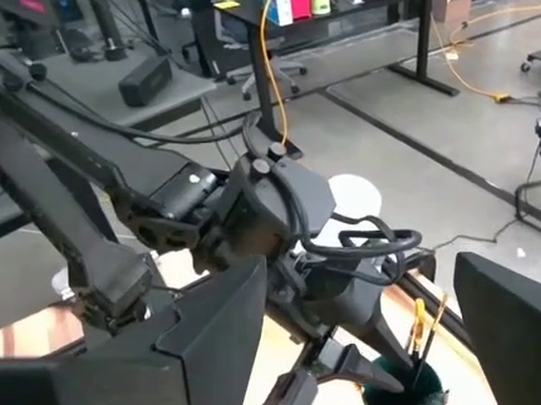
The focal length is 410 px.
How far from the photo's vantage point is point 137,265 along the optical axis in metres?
0.545

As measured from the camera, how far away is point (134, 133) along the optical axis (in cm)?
37.5

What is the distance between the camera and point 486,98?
8.970 ft

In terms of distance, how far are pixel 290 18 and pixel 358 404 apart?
1960 millimetres

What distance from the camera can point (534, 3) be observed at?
4198 mm

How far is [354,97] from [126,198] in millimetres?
2947

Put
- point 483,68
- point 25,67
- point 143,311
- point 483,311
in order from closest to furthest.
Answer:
point 483,311 → point 25,67 → point 143,311 → point 483,68

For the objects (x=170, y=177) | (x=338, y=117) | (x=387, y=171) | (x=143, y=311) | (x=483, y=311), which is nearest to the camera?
(x=483, y=311)

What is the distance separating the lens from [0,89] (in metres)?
0.362

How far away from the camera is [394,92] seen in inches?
119.99

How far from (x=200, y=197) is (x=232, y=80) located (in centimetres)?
334.1

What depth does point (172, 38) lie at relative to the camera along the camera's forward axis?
377.2cm

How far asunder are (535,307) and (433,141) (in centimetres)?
259.4

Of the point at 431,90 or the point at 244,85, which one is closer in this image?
the point at 431,90

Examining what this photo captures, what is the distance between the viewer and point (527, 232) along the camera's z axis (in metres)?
1.721

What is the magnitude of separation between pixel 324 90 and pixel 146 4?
1.675 meters

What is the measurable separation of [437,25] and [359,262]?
13.790 feet

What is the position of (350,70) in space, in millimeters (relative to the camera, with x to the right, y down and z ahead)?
(705, -1147, 3452)

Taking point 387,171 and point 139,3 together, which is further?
point 139,3

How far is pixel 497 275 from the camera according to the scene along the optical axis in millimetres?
83

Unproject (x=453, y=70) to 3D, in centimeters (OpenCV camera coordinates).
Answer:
(151.5, -109.2, 315.8)

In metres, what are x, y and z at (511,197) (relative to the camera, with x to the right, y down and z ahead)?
(1.232, -0.025, 1.920)

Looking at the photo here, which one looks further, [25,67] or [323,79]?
[323,79]
